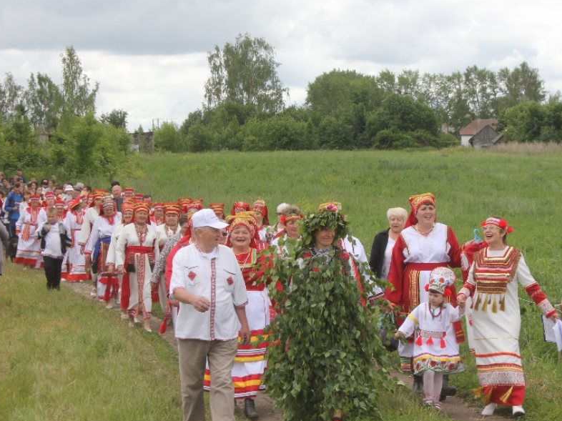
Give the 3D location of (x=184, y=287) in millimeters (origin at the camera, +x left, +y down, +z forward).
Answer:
(785, 630, 6475)

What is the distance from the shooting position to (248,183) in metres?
36.2

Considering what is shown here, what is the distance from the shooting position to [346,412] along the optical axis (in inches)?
252

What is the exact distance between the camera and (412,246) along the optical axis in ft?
27.5

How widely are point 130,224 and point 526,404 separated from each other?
265 inches

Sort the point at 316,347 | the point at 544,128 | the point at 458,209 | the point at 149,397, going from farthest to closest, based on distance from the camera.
the point at 544,128 > the point at 458,209 > the point at 149,397 > the point at 316,347

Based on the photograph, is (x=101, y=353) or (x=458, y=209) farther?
(x=458, y=209)

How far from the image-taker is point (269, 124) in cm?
7320

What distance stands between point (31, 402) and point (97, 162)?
25.2m

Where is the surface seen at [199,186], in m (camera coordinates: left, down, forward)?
(3.80, -1.13, 36.87)

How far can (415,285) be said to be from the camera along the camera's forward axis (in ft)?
27.3

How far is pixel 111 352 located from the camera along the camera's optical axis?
32.2ft

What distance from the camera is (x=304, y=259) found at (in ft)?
22.1

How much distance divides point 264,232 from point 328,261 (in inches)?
196

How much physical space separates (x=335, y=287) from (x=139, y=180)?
3655 centimetres

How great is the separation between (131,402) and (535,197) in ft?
67.9

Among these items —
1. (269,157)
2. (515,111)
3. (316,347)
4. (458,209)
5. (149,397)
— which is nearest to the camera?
(316,347)

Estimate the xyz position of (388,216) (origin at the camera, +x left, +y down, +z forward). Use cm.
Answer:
(-127, 7, 934)

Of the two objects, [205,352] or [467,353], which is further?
[467,353]

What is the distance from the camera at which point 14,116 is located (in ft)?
145

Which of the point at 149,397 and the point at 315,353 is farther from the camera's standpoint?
the point at 149,397

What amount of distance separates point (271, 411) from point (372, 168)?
99.7ft

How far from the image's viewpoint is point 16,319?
11924 mm
